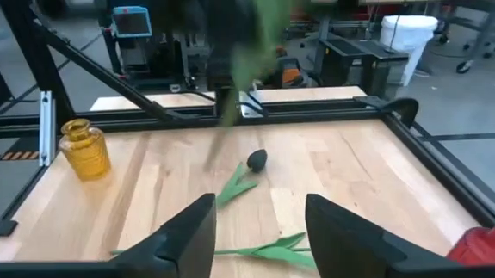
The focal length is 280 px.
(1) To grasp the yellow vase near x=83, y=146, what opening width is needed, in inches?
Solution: approximately 2.7 inches
